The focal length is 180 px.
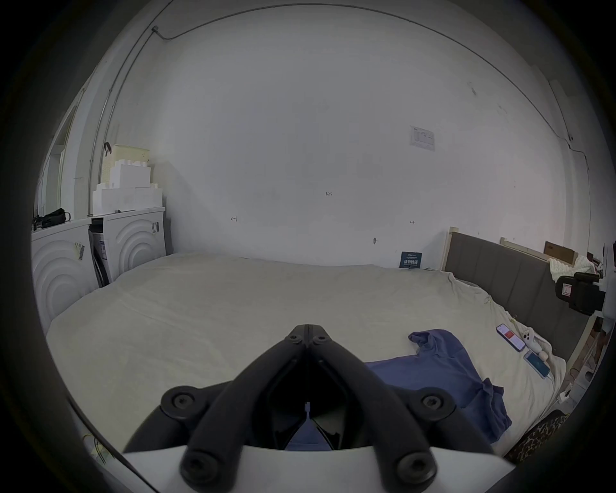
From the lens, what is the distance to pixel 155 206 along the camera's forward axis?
3.396 ft

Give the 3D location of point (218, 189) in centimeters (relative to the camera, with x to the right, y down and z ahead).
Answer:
(-65.2, -41.5, 116.4)

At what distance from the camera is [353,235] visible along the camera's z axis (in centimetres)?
119.2

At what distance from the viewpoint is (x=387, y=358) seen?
1.338ft

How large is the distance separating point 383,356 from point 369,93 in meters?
1.52

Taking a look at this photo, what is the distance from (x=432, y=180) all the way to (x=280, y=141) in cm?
111.0

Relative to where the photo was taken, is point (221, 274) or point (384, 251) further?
point (384, 251)

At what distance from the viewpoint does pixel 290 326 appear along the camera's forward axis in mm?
532

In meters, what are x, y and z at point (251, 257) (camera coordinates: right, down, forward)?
(-0.409, 0.072, 1.260)

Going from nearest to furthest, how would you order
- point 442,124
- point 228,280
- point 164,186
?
1. point 228,280
2. point 442,124
3. point 164,186

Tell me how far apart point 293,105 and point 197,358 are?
4.688ft

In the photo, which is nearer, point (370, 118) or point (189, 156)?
point (370, 118)

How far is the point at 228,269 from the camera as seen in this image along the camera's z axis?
3.099 ft

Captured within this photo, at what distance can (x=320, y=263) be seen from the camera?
1.24 m

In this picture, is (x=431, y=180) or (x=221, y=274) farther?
(x=431, y=180)

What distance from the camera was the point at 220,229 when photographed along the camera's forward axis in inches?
48.32

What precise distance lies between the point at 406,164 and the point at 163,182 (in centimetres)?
192.1

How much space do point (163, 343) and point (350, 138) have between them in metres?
1.39

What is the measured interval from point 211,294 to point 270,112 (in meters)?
1.19

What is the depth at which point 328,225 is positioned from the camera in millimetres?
1186

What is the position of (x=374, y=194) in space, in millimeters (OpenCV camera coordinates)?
(438, -353, 1125)

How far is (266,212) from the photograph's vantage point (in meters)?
1.19

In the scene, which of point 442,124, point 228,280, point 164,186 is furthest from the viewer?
point 164,186
